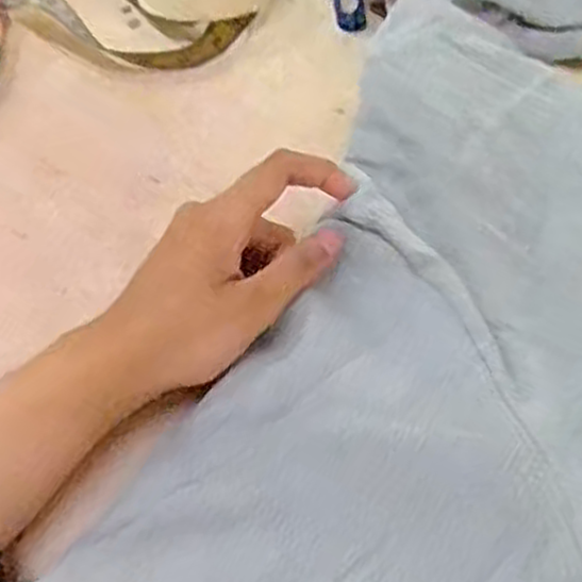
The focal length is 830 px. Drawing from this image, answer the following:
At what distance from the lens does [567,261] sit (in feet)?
1.244

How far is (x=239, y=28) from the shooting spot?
0.550m

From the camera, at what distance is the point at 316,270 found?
379mm

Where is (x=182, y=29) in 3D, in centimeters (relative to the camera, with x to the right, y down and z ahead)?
(-7.0, -16.7, 54.5)

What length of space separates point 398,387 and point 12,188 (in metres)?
0.268

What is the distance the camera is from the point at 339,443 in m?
0.346

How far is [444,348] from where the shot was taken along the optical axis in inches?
14.30

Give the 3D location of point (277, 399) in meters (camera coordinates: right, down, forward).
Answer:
(-0.006, 0.048, 0.361)

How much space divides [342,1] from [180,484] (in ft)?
1.173

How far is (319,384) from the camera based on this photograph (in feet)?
1.188

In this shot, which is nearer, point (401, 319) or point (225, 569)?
point (225, 569)

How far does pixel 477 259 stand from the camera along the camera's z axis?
0.385 meters

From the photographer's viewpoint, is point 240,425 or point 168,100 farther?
point 168,100

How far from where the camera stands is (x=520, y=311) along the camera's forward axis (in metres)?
0.368

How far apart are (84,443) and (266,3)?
33.7 centimetres

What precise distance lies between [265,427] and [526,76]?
235 millimetres

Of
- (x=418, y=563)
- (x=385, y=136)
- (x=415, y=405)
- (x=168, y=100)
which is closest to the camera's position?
(x=418, y=563)

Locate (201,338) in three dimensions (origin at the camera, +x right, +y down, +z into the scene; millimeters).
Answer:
(-40, 22, 368)

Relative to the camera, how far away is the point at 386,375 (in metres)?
0.361

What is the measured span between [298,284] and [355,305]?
0.028 m

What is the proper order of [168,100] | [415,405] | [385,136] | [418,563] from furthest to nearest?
1. [168,100]
2. [385,136]
3. [415,405]
4. [418,563]

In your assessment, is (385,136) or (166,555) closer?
(166,555)

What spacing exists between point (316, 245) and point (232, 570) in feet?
0.498
